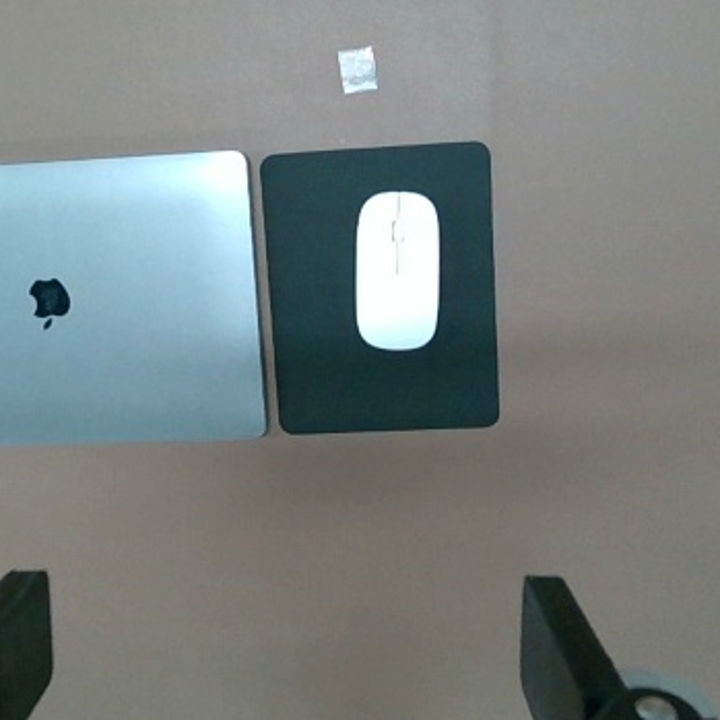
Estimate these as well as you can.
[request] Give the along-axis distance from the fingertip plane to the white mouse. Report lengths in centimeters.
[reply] About 41.2 cm, forward only.
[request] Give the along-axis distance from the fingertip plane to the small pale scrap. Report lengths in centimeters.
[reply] About 40.8 cm, forward only.
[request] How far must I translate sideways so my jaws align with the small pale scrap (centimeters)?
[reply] Just about 2.3 cm to the right.
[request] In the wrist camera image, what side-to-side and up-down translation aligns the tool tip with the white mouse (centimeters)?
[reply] Shift 5.2 cm to the right and 7.6 cm up.
